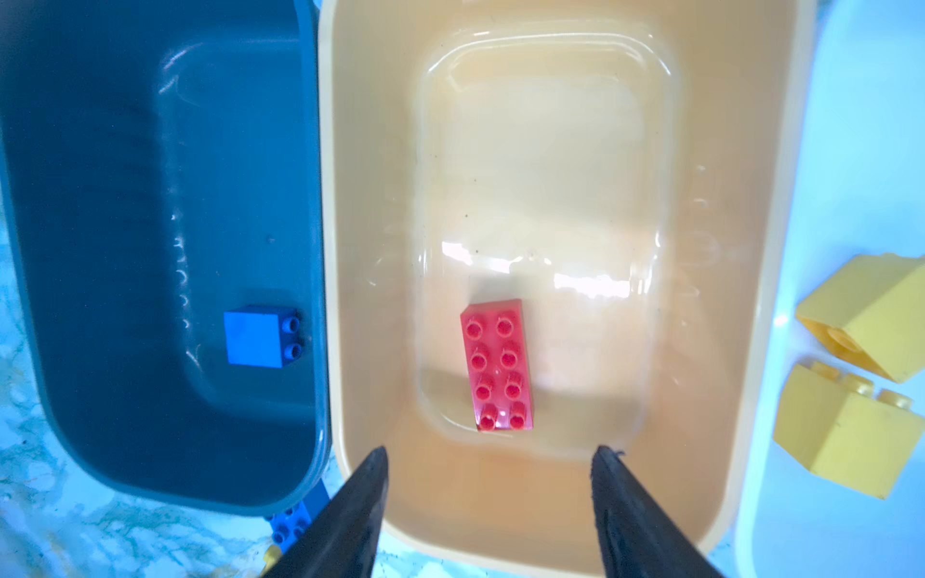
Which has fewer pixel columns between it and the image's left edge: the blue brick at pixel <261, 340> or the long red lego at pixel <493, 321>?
the blue brick
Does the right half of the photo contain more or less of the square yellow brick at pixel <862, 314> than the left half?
more
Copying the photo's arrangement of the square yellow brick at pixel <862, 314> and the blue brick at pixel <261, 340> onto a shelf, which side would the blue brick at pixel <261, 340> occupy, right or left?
left
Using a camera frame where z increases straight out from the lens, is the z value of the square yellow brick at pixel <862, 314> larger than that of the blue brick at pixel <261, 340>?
no
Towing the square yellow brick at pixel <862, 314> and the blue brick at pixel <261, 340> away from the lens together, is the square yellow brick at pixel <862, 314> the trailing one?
yes
